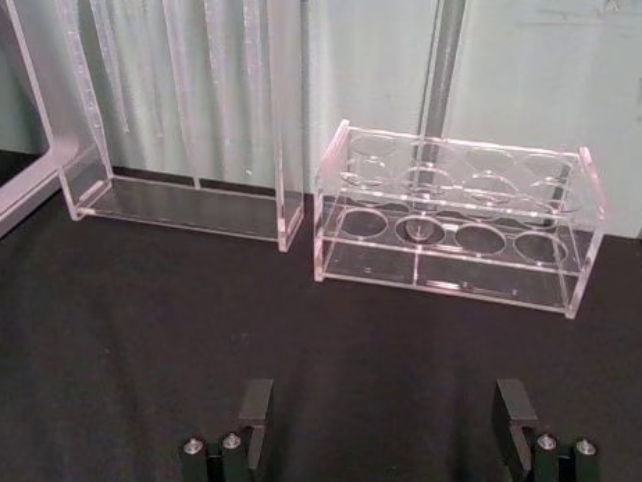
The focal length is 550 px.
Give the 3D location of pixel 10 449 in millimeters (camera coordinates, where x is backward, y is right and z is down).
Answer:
(-247, -133, 90)

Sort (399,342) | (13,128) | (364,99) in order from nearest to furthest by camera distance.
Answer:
(399,342) → (364,99) → (13,128)

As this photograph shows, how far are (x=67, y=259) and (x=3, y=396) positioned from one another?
0.341ft

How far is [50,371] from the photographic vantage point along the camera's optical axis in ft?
0.919

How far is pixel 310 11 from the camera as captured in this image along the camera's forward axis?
336 mm

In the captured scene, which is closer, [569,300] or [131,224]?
[569,300]

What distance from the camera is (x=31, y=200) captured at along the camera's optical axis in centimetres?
38.8

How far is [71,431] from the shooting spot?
0.254 metres

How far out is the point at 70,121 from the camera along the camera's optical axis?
420 mm

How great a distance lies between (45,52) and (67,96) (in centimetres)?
3.7

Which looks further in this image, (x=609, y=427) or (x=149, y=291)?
(x=149, y=291)

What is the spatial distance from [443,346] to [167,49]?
0.880ft

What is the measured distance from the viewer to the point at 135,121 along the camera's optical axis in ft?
1.376

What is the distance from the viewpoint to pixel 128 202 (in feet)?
1.297

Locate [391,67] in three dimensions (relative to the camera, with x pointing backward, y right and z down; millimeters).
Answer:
(-344, 45, -111)

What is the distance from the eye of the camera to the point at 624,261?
35.0 cm

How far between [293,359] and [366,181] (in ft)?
0.461

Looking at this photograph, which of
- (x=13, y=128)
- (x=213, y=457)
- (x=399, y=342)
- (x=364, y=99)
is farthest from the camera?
(x=13, y=128)

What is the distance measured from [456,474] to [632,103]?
0.793 feet

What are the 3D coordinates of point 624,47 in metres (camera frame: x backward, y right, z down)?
(-0.300, 0.176, -0.112)

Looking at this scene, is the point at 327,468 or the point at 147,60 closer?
the point at 327,468

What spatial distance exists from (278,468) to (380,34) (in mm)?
251

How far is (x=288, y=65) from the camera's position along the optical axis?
35.8cm
